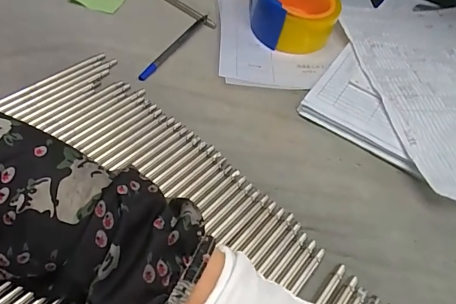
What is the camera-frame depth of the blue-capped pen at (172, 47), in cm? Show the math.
Opposite edges: (139, 80), (206, 15)
True span across the view ≈ 10.7 cm
Apparent span = sqrt((206 - 139)^2 + (80 - 15)^2) = 93 px
Focal length ≈ 390 px
Distance = focal length * true span / apparent span = 390 * 10.7 / 93 = 44.9 cm
